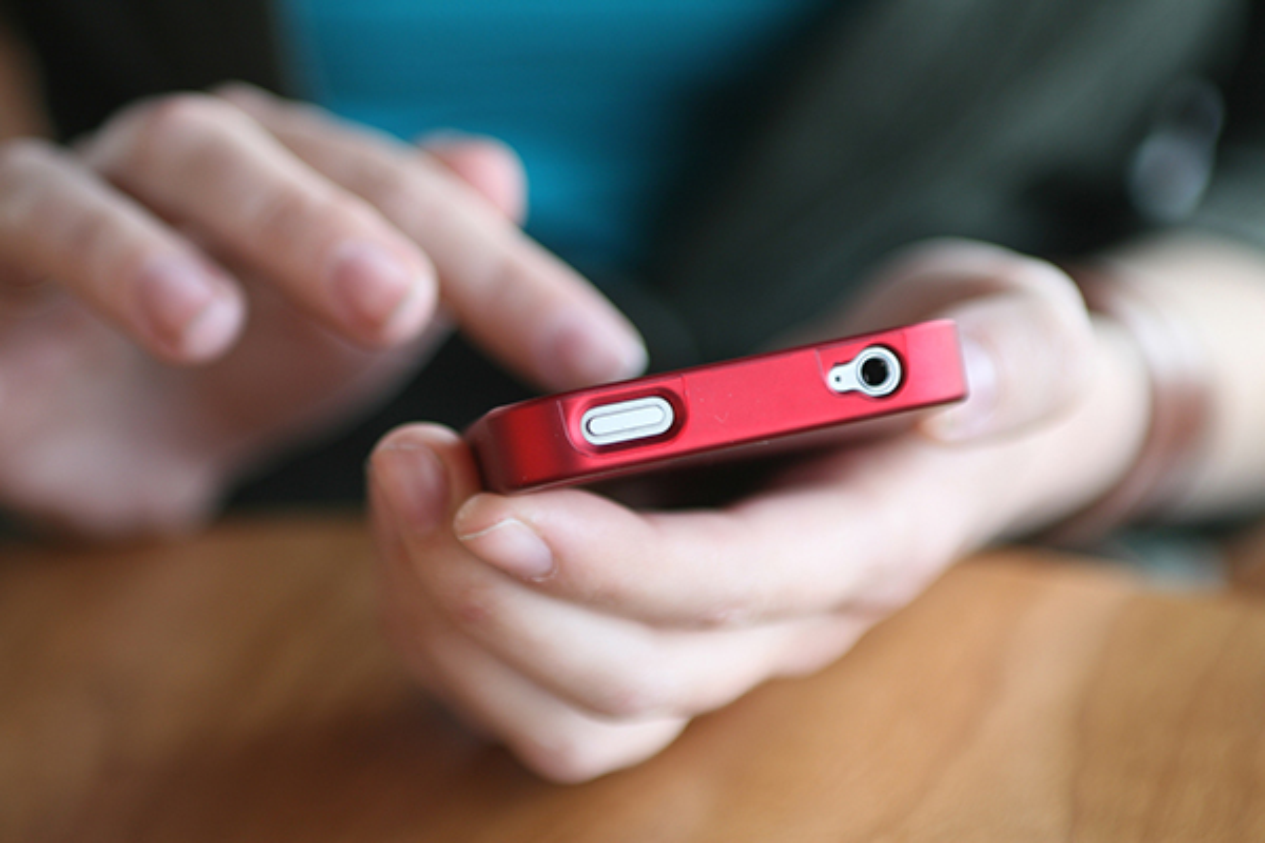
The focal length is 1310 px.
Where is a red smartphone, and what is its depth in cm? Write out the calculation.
Pixel: (715, 409)
Edges: (475, 456), (960, 359)
Size in the image = sqrt((960 - 475)**2 + (456 - 359)**2) = 495 px
True size ~ 6.1 cm
Depth = focal length * true size / size in the image = 1310 * 6.1 / 495 = 16.1 cm
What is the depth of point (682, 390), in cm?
16.0
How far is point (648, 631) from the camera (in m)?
0.19
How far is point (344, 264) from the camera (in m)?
0.24
